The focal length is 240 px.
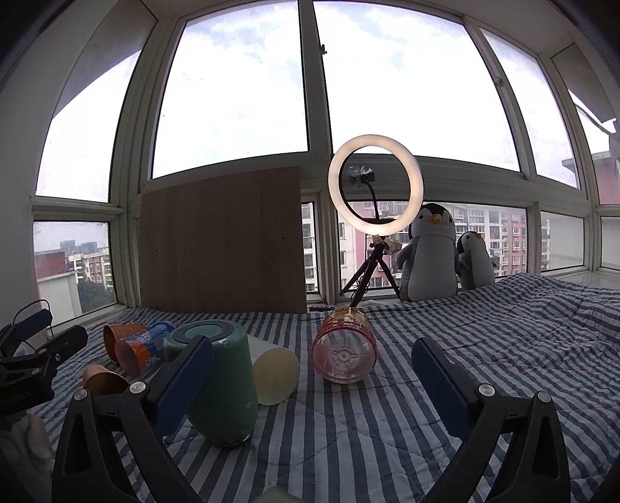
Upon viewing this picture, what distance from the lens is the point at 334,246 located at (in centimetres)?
68.9

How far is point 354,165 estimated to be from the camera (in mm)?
612

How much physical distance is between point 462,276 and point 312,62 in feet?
2.872

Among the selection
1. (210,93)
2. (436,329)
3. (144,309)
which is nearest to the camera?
(436,329)

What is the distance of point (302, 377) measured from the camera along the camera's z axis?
0.997 feet

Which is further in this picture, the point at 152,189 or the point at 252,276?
the point at 152,189

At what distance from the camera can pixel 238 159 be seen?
2.154ft

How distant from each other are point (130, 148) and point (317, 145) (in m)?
0.719

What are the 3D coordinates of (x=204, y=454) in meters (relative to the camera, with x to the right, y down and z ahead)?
(-0.099, 0.173, 0.156)

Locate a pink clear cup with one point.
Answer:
(345, 348)

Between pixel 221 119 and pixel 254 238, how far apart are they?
461 mm

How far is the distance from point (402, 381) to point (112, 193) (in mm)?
1006

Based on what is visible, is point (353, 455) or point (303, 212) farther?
point (303, 212)

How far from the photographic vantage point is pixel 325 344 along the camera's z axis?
0.282m

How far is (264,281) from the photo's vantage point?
0.617 m

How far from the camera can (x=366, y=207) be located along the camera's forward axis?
63.3cm

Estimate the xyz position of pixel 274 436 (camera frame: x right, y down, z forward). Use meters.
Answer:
(-0.036, 0.165, 0.190)

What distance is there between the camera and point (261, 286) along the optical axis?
61.7 cm
